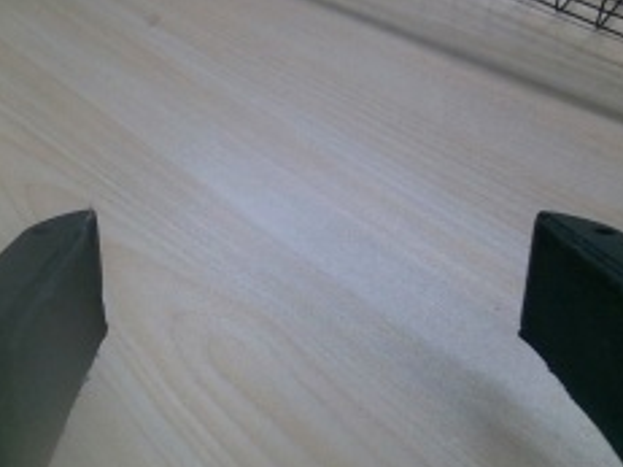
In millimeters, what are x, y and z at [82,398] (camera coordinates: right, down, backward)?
(-65, 46, -162)

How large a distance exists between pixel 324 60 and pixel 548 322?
0.417 ft

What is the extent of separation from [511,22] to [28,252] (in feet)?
0.545

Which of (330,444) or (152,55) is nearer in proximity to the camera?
(330,444)

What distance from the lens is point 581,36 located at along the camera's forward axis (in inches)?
7.17

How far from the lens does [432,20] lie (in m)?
0.197

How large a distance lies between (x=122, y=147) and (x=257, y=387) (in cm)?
9.9

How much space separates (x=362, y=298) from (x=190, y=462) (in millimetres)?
61

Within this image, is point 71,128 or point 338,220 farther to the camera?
point 71,128

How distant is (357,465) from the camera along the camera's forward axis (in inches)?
5.59

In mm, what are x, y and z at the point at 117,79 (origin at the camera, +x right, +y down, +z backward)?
(-74, -59, -216)

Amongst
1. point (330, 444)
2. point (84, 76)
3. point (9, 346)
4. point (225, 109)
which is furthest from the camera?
point (84, 76)

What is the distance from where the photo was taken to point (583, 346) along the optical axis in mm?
92

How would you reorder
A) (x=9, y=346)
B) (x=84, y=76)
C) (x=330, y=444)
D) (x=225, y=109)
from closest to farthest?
(x=9, y=346), (x=330, y=444), (x=225, y=109), (x=84, y=76)

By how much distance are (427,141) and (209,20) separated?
10.2 cm

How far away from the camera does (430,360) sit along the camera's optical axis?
15.0 cm

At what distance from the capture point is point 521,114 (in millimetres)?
175

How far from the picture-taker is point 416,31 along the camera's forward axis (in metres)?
0.196

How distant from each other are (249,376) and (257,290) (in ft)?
0.079

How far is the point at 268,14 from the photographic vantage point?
21.4 centimetres

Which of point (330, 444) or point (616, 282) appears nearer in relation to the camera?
point (616, 282)

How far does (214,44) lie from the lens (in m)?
0.214

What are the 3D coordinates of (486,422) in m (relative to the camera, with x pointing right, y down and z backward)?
(0.040, 0.043, -0.141)
